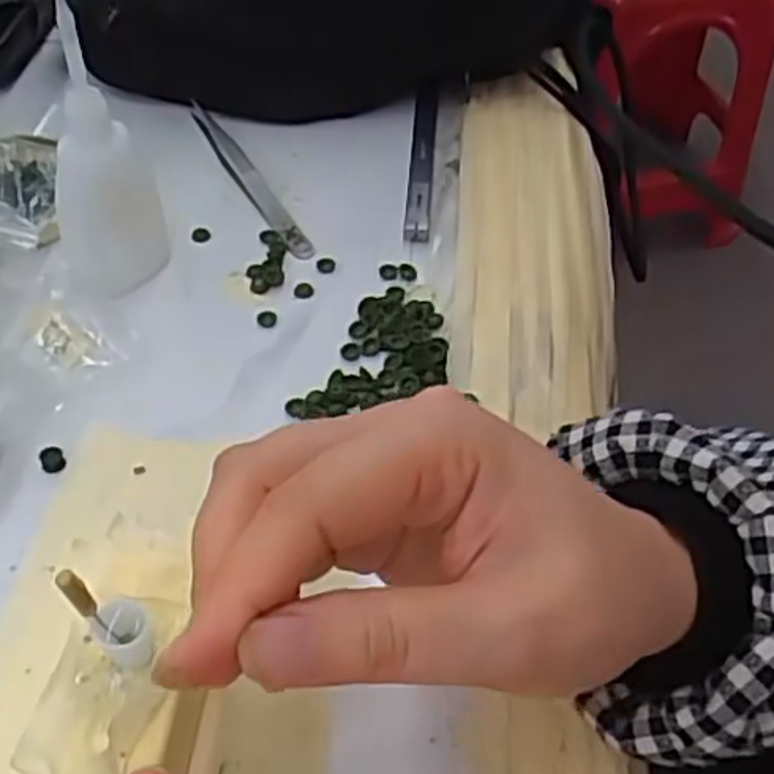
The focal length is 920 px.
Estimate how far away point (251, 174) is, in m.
0.43
